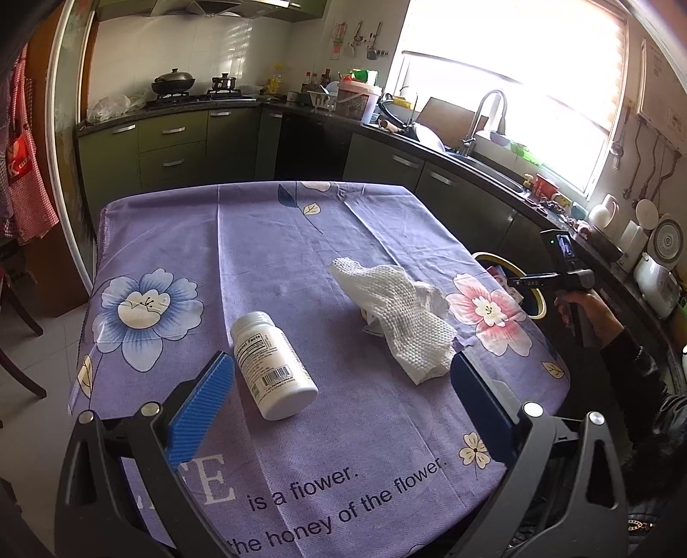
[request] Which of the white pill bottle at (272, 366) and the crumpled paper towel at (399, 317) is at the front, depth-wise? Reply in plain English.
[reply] Of the white pill bottle at (272, 366) and the crumpled paper towel at (399, 317), the one in front from the camera's view is the white pill bottle.
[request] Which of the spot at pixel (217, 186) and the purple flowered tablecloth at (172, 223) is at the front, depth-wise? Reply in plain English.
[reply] Of the spot at pixel (217, 186) and the purple flowered tablecloth at (172, 223), the one in front from the camera's view is the purple flowered tablecloth at (172, 223).
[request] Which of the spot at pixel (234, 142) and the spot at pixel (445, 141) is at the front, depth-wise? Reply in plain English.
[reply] Of the spot at pixel (234, 142) and the spot at pixel (445, 141), the one in front from the camera's view is the spot at pixel (445, 141).
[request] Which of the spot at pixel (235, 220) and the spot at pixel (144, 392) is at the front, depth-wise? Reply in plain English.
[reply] Of the spot at pixel (235, 220) and the spot at pixel (144, 392), the one in front from the camera's view is the spot at pixel (144, 392).
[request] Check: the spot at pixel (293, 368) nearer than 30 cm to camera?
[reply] Yep.
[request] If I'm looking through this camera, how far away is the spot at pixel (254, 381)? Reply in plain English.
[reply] The distance between the lens and the spot at pixel (254, 381) is 17.4 cm.
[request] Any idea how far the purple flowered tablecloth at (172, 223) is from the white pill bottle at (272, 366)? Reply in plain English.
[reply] The distance of the purple flowered tablecloth at (172, 223) from the white pill bottle at (272, 366) is about 31.3 cm.
